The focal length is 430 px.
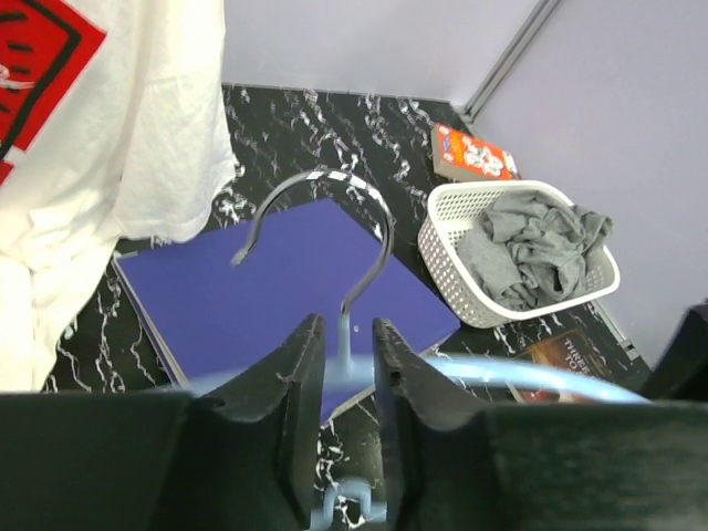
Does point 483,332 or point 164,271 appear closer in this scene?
point 164,271

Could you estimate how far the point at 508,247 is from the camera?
0.711 meters

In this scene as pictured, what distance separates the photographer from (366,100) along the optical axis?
89.4 centimetres

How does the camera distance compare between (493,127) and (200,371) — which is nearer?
(200,371)

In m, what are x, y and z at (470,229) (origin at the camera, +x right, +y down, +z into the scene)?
(0.204, -0.071, 0.766)

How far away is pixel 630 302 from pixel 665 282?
7.6 cm

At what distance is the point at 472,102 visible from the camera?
3.502 ft

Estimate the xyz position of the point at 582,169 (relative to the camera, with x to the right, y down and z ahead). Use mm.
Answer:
(468, -206, 883)

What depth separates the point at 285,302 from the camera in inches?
19.56

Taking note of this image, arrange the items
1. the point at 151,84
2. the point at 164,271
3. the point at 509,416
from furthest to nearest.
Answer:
1. the point at 164,271
2. the point at 151,84
3. the point at 509,416

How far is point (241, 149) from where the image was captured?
67.7 cm

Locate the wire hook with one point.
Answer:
(322, 173)

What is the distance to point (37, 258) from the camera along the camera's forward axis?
0.443 meters

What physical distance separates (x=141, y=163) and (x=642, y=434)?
425mm

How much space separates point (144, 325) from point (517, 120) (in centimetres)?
90.2

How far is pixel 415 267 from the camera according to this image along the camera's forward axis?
0.681 metres

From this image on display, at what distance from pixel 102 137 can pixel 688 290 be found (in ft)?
2.987

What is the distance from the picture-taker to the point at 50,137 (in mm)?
347
